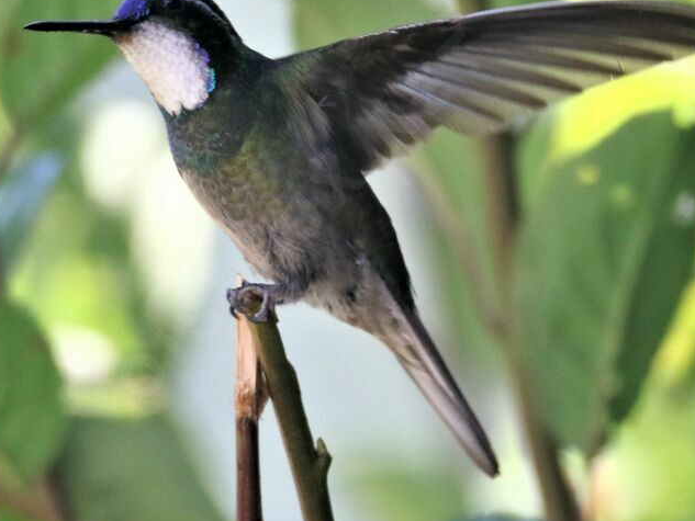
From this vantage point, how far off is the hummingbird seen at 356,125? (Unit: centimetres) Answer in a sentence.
Relative to the camera, the hummingbird seen at 356,125 sits at a depth of 30.2 centimeters.
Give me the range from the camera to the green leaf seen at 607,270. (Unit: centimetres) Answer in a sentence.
As far as I can tell, the green leaf seen at 607,270 is 32.3 centimeters from the camera.
